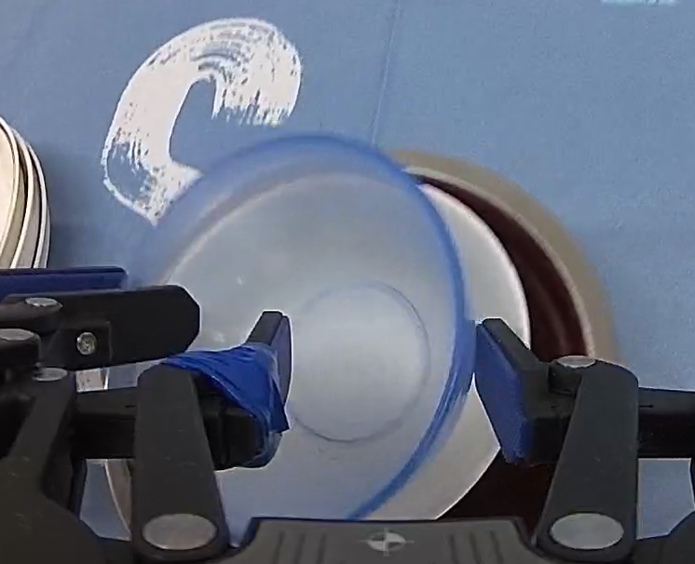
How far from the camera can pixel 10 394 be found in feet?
0.28

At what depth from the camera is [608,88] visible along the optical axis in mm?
244

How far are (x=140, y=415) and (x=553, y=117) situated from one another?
20.8 centimetres

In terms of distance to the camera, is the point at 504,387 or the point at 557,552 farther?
the point at 504,387

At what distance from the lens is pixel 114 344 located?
142mm

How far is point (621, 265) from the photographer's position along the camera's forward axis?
0.21 m

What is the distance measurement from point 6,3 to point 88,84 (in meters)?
0.16

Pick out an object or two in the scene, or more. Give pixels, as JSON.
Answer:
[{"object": "white bowl", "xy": [485, 300]}]

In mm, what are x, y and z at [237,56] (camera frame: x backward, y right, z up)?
(-317, -54, 106)

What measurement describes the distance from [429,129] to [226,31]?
0.432 ft

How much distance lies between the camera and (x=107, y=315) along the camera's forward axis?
0.14 metres

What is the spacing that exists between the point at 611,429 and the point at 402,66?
231 mm

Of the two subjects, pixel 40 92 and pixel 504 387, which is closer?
pixel 504 387

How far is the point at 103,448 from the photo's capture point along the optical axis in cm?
9.2

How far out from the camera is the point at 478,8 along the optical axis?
283 mm

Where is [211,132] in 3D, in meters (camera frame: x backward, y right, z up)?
(-0.300, -0.061, 0.065)

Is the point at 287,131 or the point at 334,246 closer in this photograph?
the point at 334,246

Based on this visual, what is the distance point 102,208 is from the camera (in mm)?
301
